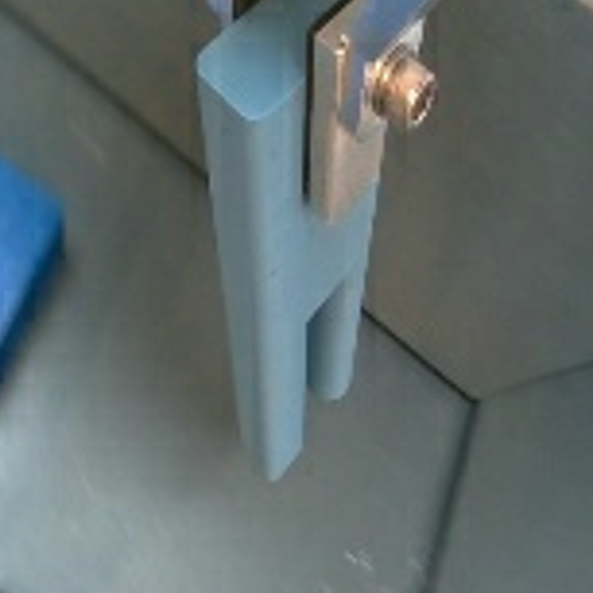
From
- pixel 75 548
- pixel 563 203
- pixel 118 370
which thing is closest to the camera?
pixel 75 548

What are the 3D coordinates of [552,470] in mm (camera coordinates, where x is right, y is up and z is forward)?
(154, -79, 374)

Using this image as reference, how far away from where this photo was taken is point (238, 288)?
175 mm

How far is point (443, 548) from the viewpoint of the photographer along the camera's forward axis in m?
0.377

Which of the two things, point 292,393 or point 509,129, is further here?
point 509,129

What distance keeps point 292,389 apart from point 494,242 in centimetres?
20.5

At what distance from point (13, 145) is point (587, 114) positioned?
1.085 feet

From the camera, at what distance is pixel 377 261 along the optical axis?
1.260 ft

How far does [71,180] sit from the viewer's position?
0.351m

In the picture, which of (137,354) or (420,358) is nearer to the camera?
(137,354)

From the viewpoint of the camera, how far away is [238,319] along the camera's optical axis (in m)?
0.186

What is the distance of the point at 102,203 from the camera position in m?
0.356

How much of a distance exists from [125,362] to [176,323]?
0.034 metres

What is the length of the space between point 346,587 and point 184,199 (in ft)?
0.655

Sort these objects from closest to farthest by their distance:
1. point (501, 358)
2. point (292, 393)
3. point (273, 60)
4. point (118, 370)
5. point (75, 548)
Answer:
1. point (273, 60)
2. point (292, 393)
3. point (75, 548)
4. point (118, 370)
5. point (501, 358)

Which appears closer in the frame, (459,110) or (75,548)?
(75,548)

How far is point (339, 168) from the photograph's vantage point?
0.144 meters

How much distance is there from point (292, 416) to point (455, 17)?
0.669 feet

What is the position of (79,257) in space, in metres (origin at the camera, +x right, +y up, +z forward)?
(-0.125, 0.017, 0.343)

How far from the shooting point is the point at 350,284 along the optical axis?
8.23 inches

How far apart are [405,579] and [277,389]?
20.7 centimetres

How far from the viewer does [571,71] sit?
339mm

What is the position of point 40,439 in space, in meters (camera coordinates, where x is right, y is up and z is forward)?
(-0.135, -0.057, 0.315)
